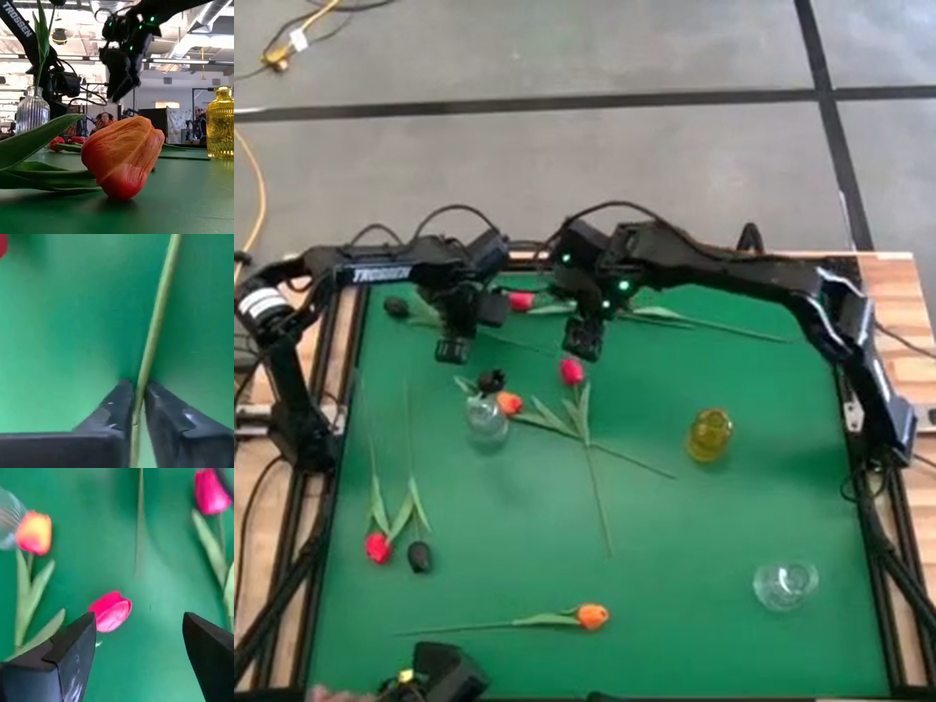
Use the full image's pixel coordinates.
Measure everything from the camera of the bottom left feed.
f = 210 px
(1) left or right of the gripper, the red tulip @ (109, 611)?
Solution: left
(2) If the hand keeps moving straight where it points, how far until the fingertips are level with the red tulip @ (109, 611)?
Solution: about 10.4 centimeters
